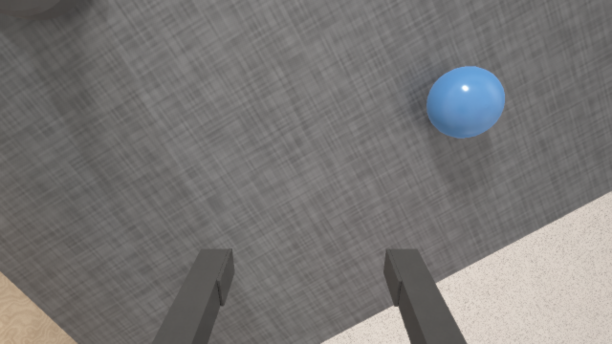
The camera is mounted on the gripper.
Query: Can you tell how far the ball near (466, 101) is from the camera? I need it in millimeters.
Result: 230 millimeters
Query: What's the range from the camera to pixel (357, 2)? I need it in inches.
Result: 9.9 inches
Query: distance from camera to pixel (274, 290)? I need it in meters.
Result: 0.325 meters
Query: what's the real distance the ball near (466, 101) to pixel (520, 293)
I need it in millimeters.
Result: 1588 millimeters
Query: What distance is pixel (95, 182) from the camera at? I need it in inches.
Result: 10.8 inches
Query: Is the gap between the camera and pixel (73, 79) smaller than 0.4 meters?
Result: Yes
